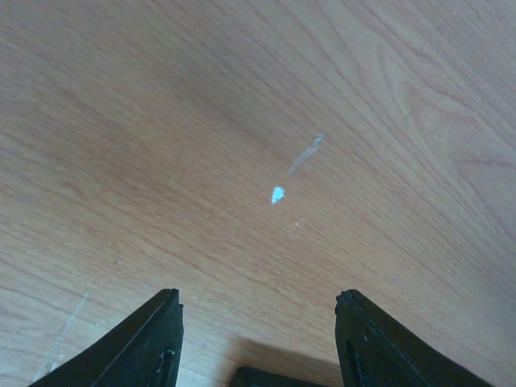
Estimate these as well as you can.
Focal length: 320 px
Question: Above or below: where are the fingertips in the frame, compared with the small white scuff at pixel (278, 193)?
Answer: below

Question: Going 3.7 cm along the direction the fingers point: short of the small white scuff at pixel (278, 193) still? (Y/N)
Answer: Y

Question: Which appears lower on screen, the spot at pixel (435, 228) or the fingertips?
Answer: the fingertips

